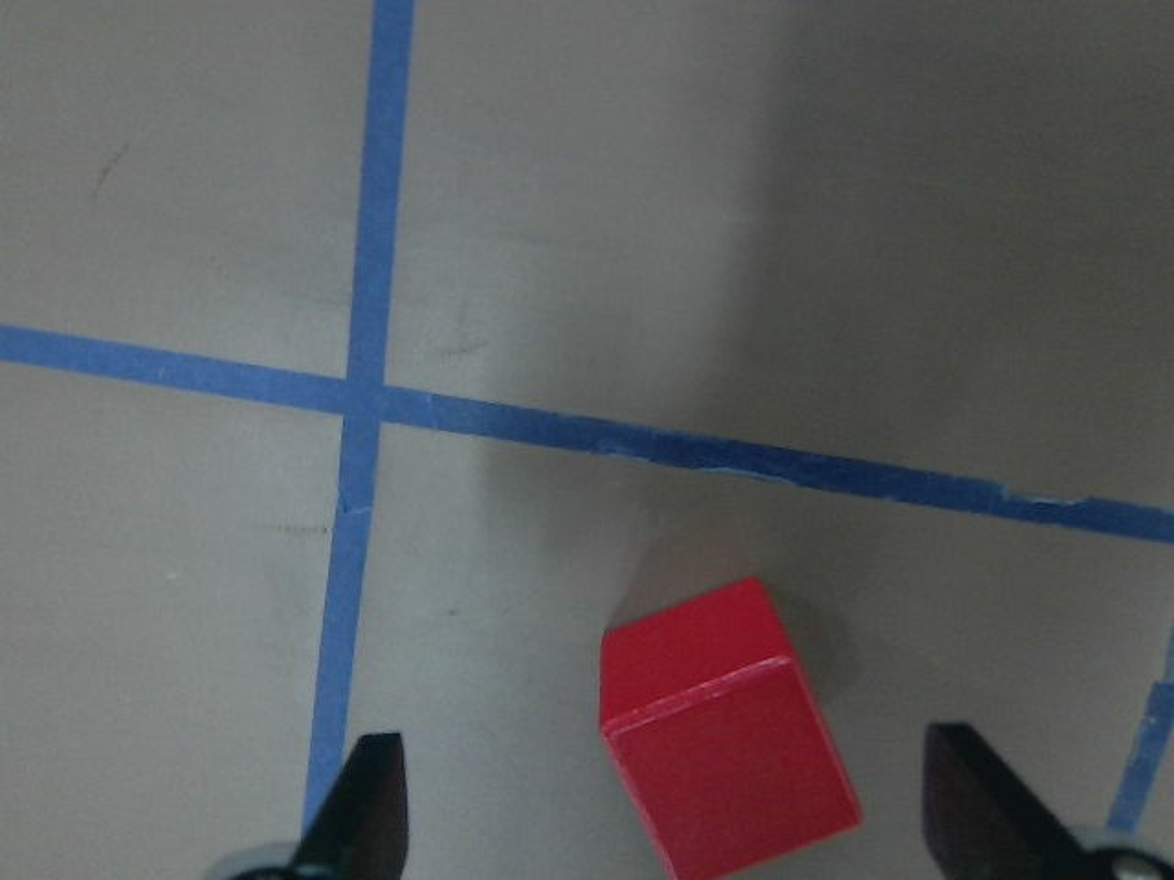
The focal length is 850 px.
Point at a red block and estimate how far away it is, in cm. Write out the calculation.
Pixel: (710, 723)
Edges: (621, 775), (811, 695)
Span in the image = sqrt((811 - 621)^2 + (775 - 695)^2) = 206 px
True span: about 4.3 cm
Distance = focal length * true span / span in the image = 850 * 4.3 / 206 = 17.7 cm
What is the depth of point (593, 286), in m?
0.199
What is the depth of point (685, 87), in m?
0.188
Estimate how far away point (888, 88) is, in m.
0.188
